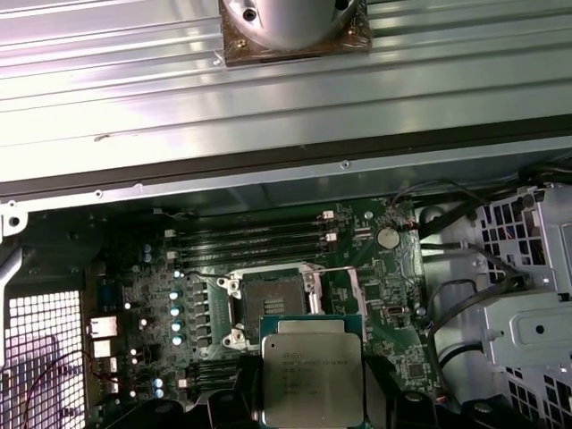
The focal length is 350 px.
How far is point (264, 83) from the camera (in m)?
0.383
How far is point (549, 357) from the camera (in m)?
0.241
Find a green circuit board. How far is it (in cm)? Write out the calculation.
Location: (360, 237)
Endpoints: (148, 317), (424, 294)
Apparent span = sqrt((424 - 148)^2 + (317 - 294)^2) = 277 px
Real span: about 26.0 cm
Depth = focal length * real span / apparent span = 350 * 26.0 / 277 = 32.9 cm
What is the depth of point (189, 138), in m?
0.378
